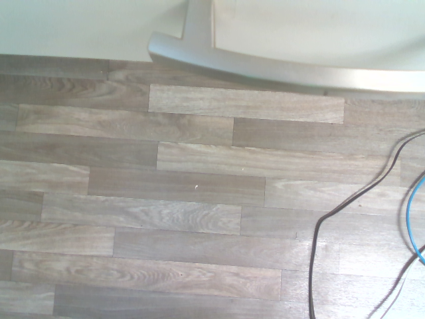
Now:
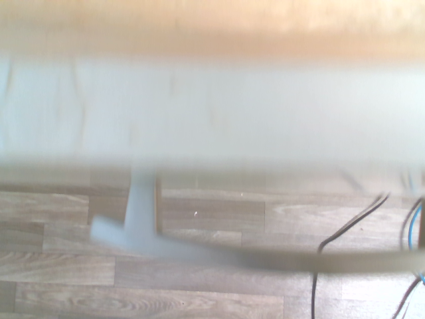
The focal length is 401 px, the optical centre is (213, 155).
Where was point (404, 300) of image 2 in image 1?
[400, 276]
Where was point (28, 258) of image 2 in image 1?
[27, 227]
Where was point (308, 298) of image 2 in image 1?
[305, 272]
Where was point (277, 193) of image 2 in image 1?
[278, 168]
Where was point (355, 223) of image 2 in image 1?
[354, 199]
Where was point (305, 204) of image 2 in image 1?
[305, 179]
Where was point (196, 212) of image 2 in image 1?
[196, 186]
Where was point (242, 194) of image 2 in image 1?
[242, 168]
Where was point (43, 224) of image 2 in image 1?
[42, 194]
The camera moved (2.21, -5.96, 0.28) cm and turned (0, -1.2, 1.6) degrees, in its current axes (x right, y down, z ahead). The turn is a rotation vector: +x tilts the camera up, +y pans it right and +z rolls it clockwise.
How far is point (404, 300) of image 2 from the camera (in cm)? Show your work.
Same point in image 1: (400, 276)
Lens distortion: small
With the camera's turn undone = (400, 276) rotated by (0, 1.2, -1.6) degrees = (414, 272)
Parallax in y = 272 - 300 = -28 px
Pixels from centre = 272 - 155 = 117 px
Depth = (focal length * move down - pixels from centre * move ahead) / parallax = (401 * (-5.96) - 117 * 0.28) / (-28) = (-2389.96 - 32.76) / (-28) = -2422.72 / (-28) = 86.5 cm
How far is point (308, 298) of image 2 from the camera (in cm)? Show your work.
Same point in image 1: (305, 272)
Lens distortion: small
With the camera's turn undone = (305, 272) rotated by (0, 1.2, -1.6) degrees = (317, 270)
Parallax in y = 270 - 298 = -28 px
Pixels from centre = 270 - 155 = 115 px
Depth = (focal length * move down - pixels from centre * move ahead) / parallax = (401 * (-5.96) - 115 * 0.28) / (-28) = (-2389.96 - 32.2) / (-28) = -2422.16 / (-28) = 86.5 cm
